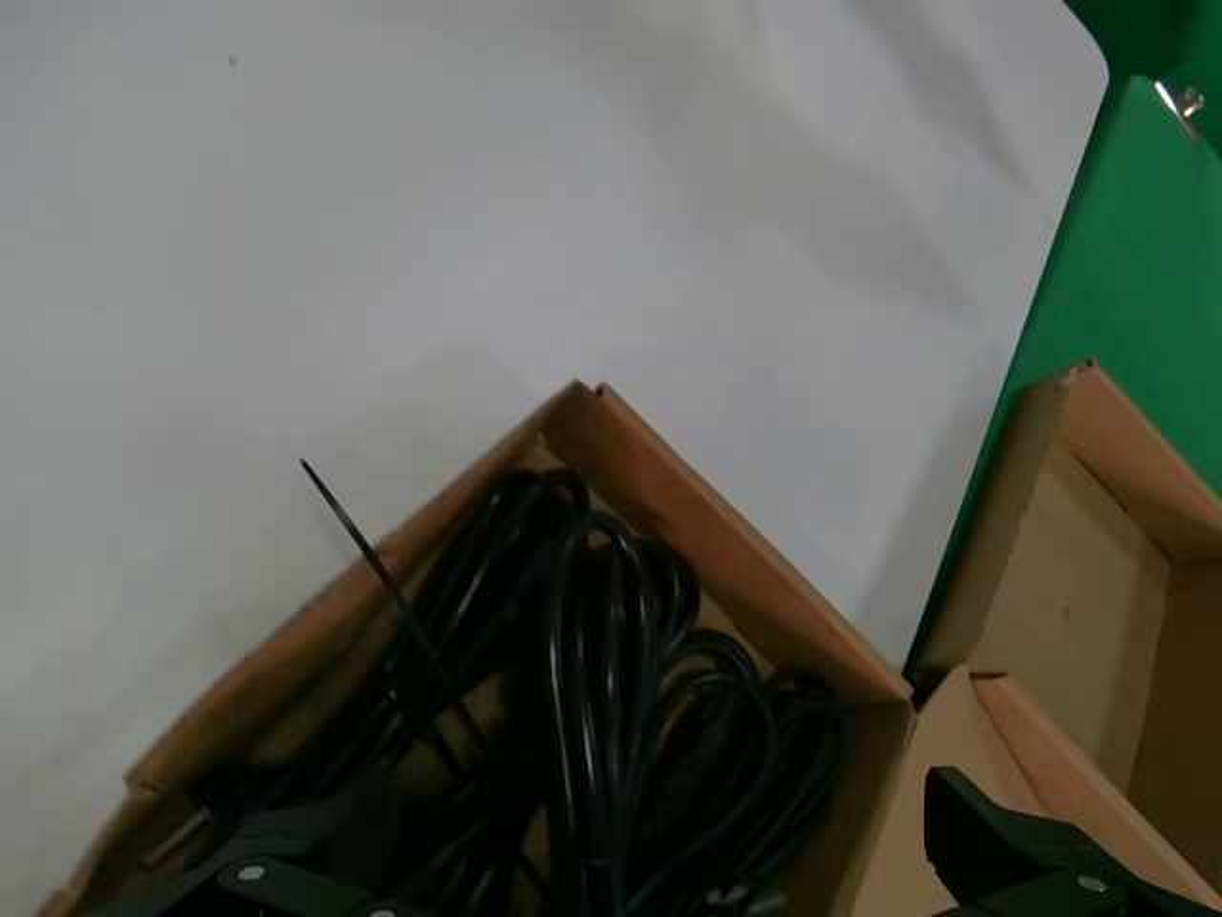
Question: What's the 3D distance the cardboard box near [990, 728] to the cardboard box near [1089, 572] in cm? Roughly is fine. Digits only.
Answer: 18

